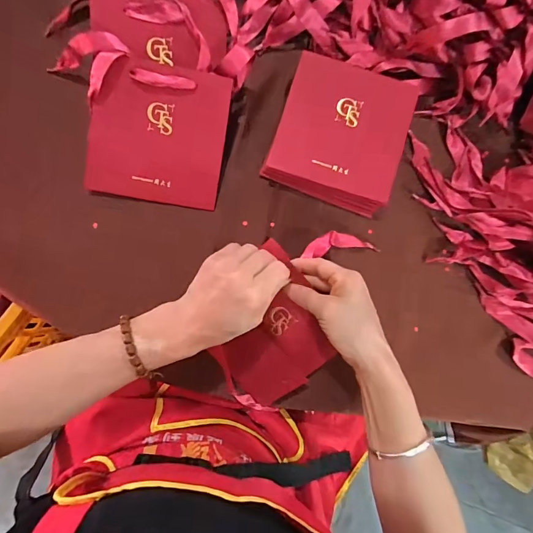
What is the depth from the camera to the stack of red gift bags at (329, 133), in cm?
40.1
